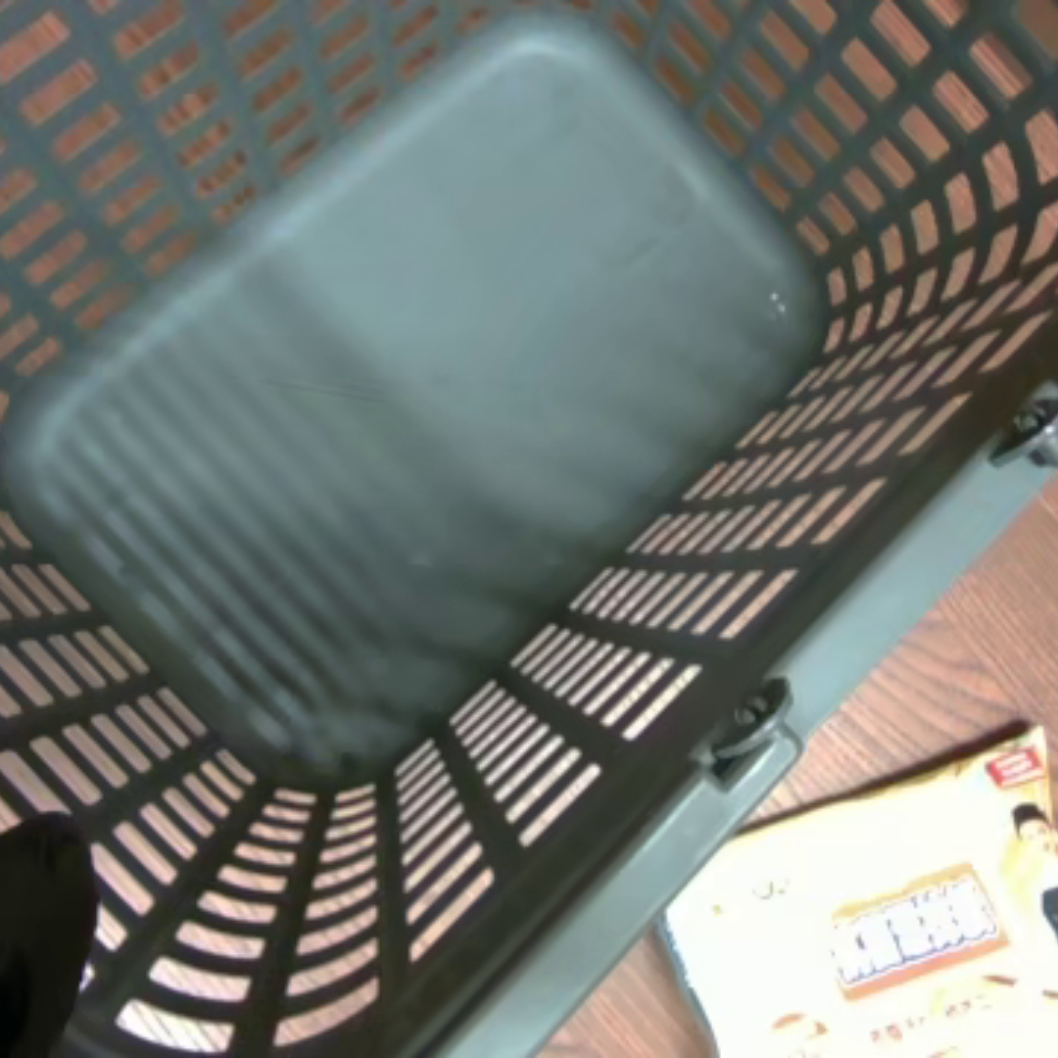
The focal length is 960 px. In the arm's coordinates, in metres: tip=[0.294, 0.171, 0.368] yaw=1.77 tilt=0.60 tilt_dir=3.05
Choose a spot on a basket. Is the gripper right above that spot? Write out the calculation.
Basket: at (1015, 442)
Spot straight below the gripper: (424, 690)
Offset right in the picture ≈ 0.121 m
Offset up in the picture ≈ 0.068 m
Picture right, in the arm's axes = (cos(yaw), sin(yaw)) = (cos(1.77), sin(1.77)) = (-0.198, 0.980)
Picture up, in the arm's axes = (-sin(yaw), cos(yaw)) = (-0.980, -0.198)
Move = offset right · picture right + offset up · picture up = 0.121 · (-0.198, 0.980) + 0.068 · (-0.980, -0.198) = (-0.091, 0.105) m
Target = tip + move = (0.294, 0.171) + (-0.091, 0.105) = (0.203, 0.276) m
Distance to move = √((-0.091)² + 0.105²) = 0.139 m
Lined up (within 0.02 m)? 0.139 ≥ 0.02, so no
